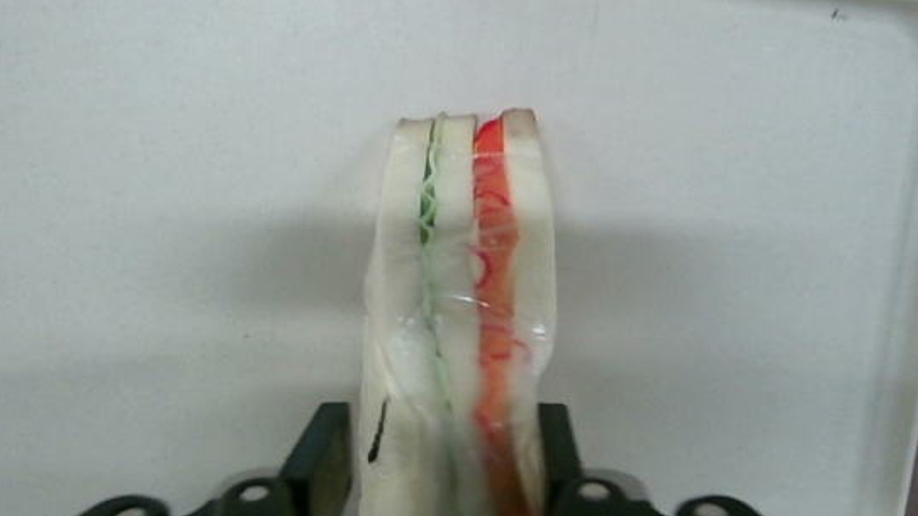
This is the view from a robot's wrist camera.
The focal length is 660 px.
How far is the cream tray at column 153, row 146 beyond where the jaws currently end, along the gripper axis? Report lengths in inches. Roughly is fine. 2 in
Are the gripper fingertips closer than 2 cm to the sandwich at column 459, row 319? no
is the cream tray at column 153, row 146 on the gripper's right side no
